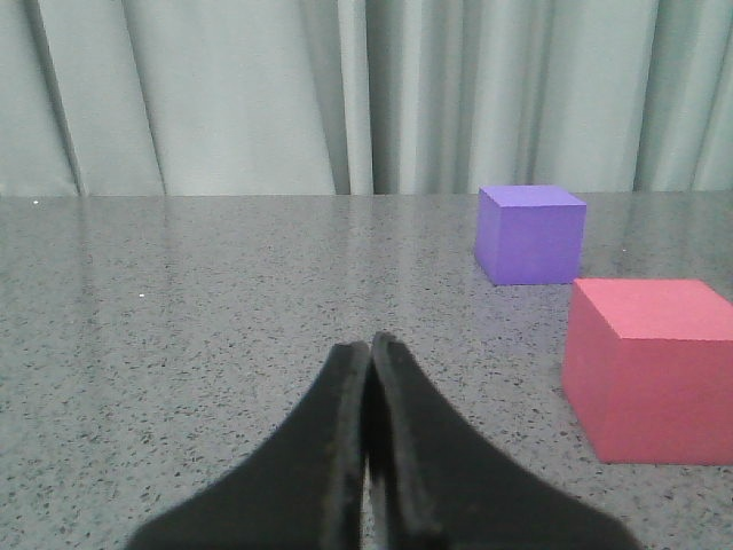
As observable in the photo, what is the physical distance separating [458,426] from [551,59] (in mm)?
646

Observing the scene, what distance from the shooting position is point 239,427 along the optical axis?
257mm

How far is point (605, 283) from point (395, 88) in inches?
17.41

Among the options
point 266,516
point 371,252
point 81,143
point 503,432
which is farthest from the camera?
point 81,143

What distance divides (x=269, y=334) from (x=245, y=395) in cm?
6.3

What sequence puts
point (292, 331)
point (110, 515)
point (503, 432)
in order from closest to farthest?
1. point (110, 515)
2. point (503, 432)
3. point (292, 331)

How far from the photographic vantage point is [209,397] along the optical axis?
0.915 feet

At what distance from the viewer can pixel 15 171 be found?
63.6 cm

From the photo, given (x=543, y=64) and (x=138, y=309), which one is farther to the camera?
(x=543, y=64)

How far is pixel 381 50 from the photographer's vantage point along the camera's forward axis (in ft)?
2.100

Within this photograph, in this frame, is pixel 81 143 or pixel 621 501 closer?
pixel 621 501

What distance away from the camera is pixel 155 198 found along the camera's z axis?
0.637 metres

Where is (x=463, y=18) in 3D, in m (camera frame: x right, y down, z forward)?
(0.109, -0.262, 0.641)

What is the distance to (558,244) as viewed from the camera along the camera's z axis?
0.398 metres

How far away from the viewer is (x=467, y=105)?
668 millimetres

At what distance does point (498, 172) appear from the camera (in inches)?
26.01

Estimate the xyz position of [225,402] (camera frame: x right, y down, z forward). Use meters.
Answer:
(-0.069, 0.075, 0.275)

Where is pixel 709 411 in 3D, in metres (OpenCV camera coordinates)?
(0.135, 0.064, 0.224)

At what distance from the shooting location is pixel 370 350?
0.118 metres

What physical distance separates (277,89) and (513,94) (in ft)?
0.864

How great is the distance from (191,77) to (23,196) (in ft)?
0.791

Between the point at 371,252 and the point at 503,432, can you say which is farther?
the point at 371,252

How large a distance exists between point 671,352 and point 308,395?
6.94 inches
